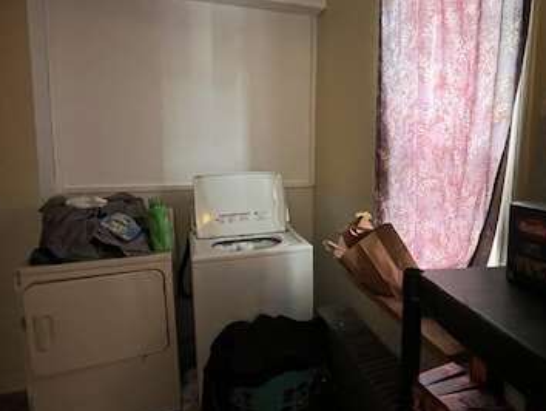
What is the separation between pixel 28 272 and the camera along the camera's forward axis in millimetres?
1970

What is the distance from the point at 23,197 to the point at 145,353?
115 cm

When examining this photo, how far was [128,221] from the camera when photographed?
87.0 inches

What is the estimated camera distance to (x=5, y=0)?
2.34 metres

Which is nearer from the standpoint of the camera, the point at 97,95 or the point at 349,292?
the point at 349,292

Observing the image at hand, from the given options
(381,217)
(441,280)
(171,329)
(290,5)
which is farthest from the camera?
(290,5)

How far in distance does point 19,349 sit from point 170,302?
3.50 ft

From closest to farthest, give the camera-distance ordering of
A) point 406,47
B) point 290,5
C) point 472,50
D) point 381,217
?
point 472,50 → point 406,47 → point 381,217 → point 290,5

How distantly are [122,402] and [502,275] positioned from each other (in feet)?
6.74

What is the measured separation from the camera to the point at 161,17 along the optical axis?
264 cm

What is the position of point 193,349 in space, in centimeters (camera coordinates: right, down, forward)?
(-49, 96, 274)

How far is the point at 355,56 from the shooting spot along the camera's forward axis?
2.10m

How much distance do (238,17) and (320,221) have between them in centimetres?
154

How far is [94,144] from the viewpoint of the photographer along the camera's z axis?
8.86 feet

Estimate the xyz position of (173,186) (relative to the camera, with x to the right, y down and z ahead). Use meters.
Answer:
(-0.64, -0.14, 2.83)

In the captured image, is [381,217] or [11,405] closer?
[381,217]

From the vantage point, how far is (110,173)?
274 centimetres

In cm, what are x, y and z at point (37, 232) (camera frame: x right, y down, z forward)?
(-131, 15, 254)

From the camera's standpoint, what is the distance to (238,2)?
104 inches

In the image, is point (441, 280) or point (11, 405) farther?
point (11, 405)

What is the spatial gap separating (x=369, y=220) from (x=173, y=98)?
167 centimetres

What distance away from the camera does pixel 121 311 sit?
2.08 metres

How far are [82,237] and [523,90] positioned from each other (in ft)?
6.54
